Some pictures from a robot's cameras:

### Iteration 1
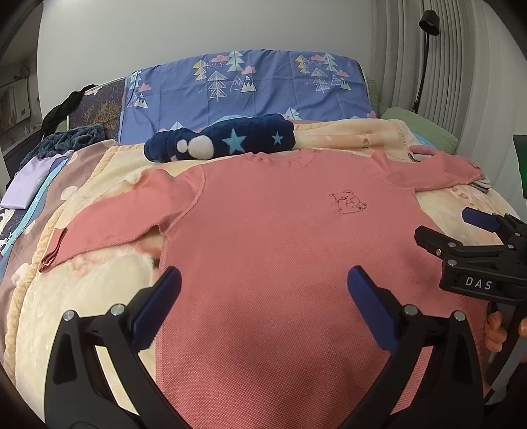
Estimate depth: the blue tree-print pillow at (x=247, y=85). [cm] about 93.3 centimetres

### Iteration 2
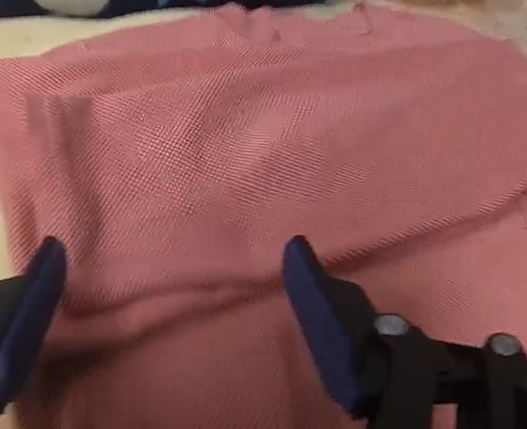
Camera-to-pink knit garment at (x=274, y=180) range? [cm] about 18.0 centimetres
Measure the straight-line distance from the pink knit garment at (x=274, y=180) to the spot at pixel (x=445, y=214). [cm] about 8.5 centimetres
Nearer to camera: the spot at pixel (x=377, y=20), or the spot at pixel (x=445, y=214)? the spot at pixel (x=445, y=214)

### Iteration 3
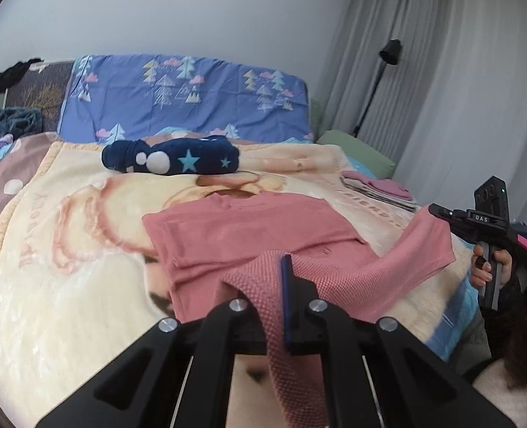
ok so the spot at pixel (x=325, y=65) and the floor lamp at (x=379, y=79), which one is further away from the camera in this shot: the spot at pixel (x=325, y=65)
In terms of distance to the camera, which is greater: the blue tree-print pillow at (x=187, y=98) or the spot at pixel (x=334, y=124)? the spot at pixel (x=334, y=124)
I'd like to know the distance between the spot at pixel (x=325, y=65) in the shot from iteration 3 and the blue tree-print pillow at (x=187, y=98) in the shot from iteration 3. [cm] about 123.1 centimetres

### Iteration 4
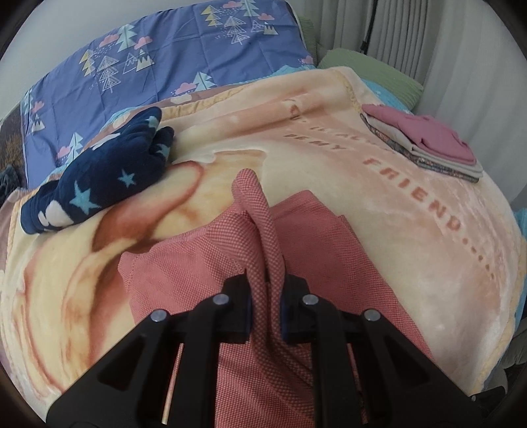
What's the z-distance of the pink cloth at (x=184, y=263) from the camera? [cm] about 14.4 centimetres
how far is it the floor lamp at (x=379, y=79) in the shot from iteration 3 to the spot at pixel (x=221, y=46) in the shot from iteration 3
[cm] about 105.9 centimetres
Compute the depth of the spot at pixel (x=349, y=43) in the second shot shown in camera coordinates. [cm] about 25.8 centimetres
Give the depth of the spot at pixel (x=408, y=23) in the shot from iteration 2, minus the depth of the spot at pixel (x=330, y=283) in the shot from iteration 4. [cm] 13.9 centimetres
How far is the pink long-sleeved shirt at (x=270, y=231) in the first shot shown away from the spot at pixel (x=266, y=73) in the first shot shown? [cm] about 103.5 centimetres
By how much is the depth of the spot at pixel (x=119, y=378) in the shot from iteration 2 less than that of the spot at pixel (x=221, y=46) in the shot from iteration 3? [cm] 100.1 centimetres
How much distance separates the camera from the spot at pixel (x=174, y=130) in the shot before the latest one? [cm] about 83.7 centimetres
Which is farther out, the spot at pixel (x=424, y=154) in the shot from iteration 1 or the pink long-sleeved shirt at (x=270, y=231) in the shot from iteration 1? the spot at pixel (x=424, y=154) in the shot from iteration 1
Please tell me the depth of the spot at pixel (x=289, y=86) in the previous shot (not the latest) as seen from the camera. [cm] about 131.4 centimetres
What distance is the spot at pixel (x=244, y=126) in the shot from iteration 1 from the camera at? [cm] about 41.8 centimetres
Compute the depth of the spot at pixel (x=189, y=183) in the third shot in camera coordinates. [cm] about 48.2 centimetres
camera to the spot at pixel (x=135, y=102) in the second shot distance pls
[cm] about 18.3 centimetres
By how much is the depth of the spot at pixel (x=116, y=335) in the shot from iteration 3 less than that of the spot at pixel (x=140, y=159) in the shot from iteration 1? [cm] 32.2 centimetres
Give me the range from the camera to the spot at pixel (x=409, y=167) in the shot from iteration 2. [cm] about 20.1 centimetres
